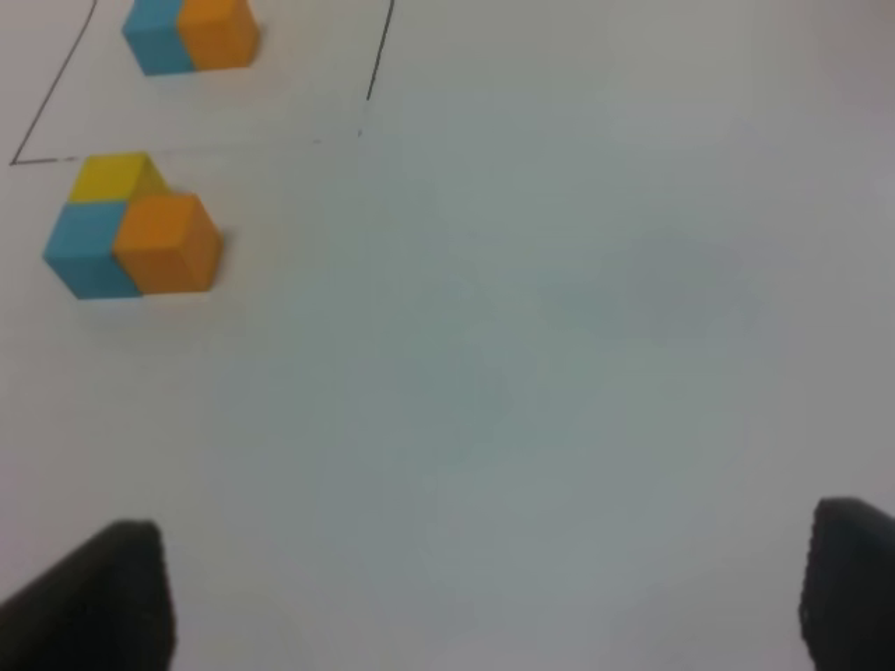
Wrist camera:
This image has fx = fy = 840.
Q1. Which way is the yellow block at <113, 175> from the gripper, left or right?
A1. left

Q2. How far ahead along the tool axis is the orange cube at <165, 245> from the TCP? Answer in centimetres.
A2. 33.6 centimetres

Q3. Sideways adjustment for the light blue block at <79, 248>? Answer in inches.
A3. left by 7.9 inches

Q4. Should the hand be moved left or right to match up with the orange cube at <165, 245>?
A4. left

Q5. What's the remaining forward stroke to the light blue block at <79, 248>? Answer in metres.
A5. 0.344 metres

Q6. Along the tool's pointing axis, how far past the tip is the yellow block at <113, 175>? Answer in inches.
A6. 15.4 inches

